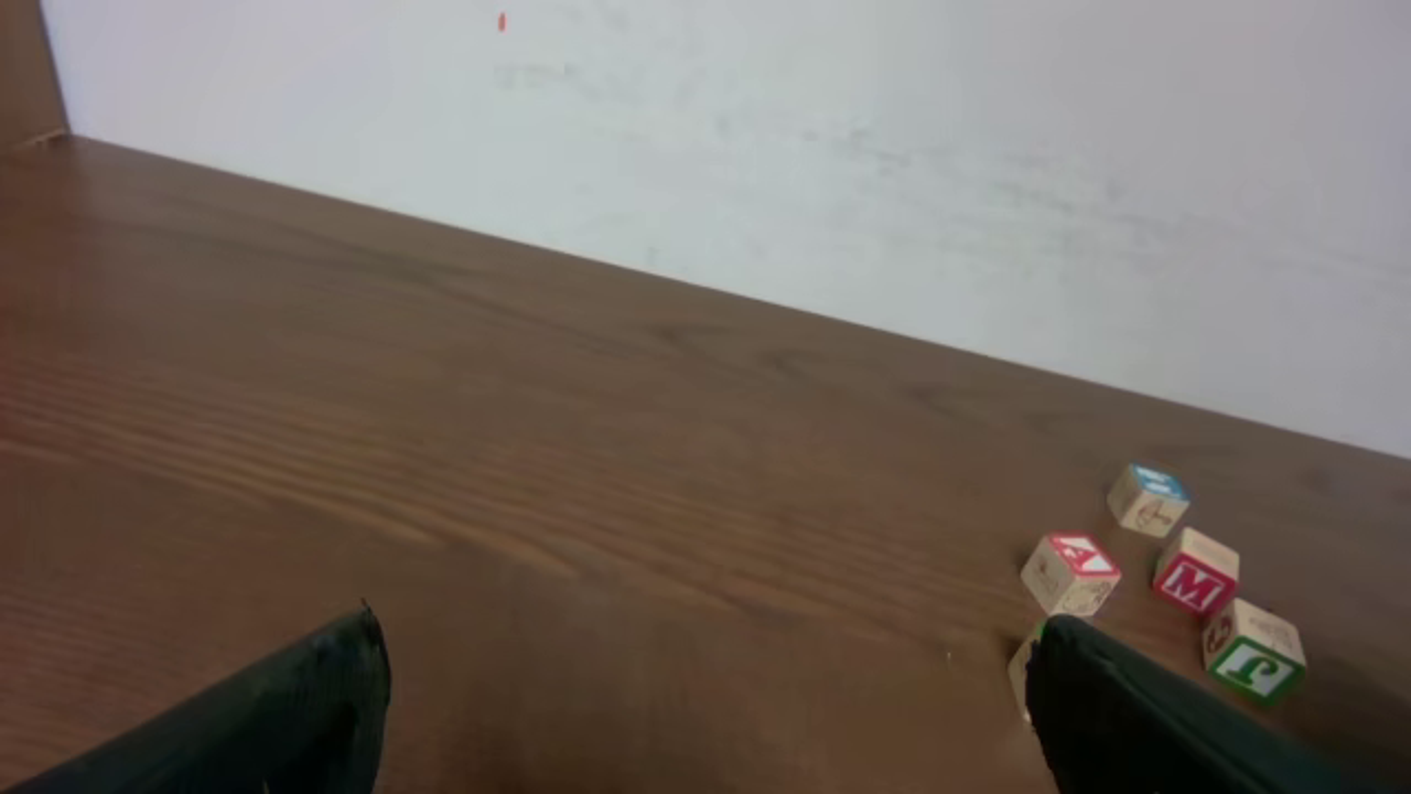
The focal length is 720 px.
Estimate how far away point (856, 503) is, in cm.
40.3
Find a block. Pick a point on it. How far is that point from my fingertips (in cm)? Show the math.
Where the fingertips would meet: at (702, 651), depth: about 9.5 cm
Block: at (1251, 647), depth: about 33.6 cm
Forward = object depth - fingertip depth = 33.6 - 9.5 = 24.1 cm
Right of the fingertips: about 25.8 cm
Down from the fingertips: about 8.4 cm
Total distance = sqrt(forward^2 + right^2 + down^2) = sqrt(24.1^2 + 25.8^2 + 8.4^2) = 36.3 cm
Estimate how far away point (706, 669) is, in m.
0.288
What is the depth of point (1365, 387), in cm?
61.1
